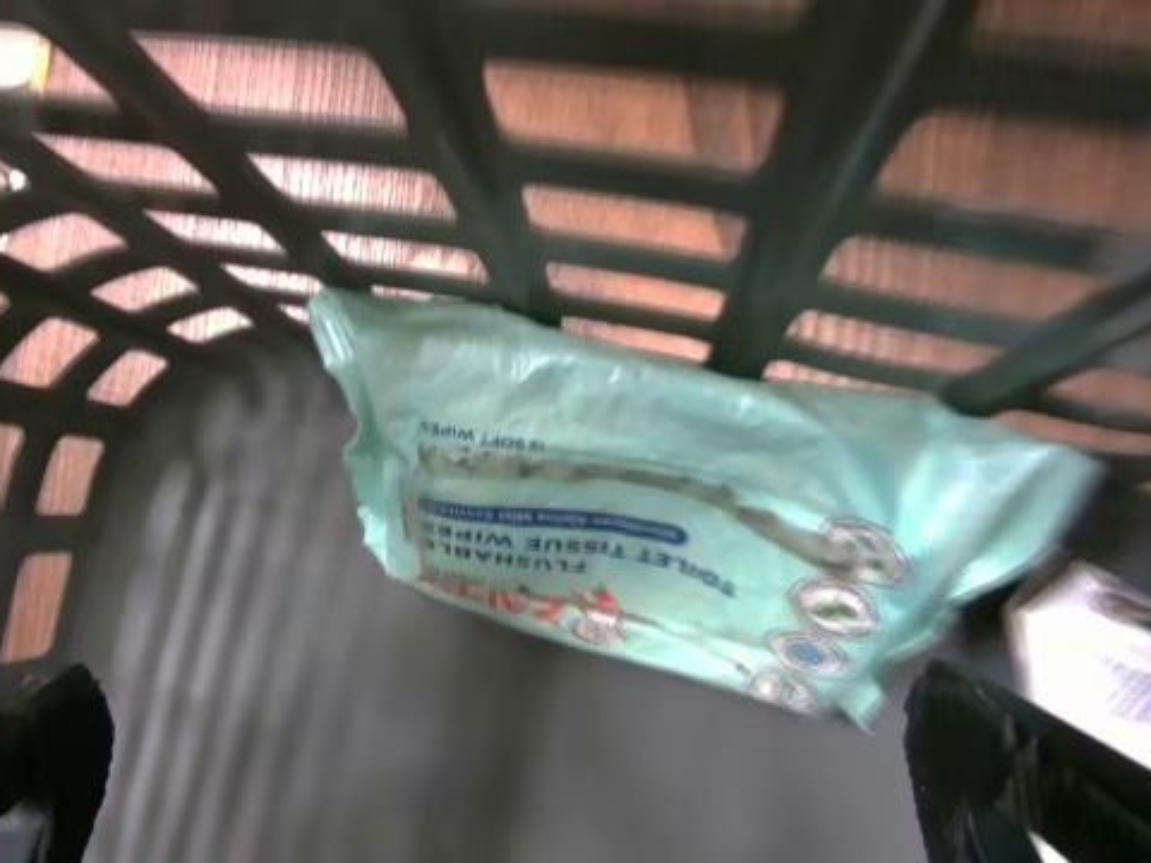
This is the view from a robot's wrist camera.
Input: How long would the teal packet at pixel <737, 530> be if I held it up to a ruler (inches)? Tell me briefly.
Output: The real-world length of the teal packet at pixel <737, 530> comes to approximately 4.5 inches.
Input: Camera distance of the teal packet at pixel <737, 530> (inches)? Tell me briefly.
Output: The depth of the teal packet at pixel <737, 530> is 5.3 inches.
